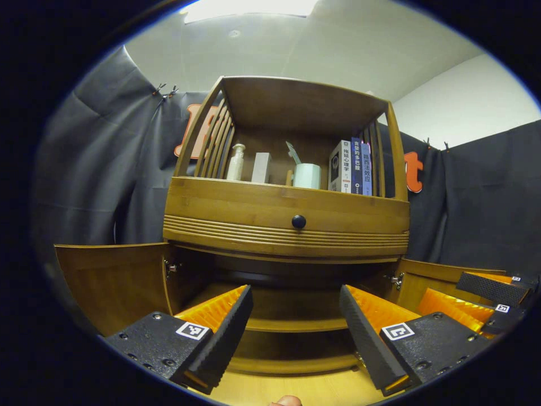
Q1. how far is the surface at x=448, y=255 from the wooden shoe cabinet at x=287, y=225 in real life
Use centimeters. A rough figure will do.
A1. ~80 cm

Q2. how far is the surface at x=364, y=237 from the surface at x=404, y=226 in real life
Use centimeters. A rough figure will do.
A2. ~11 cm

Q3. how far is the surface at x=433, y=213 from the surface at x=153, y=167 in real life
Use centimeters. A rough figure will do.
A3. ~124 cm

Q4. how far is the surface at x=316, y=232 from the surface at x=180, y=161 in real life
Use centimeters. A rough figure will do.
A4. ~30 cm

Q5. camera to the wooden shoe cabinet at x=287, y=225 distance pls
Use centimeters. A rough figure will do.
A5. About 30 cm.

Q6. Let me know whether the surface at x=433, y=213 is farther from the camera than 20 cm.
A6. yes

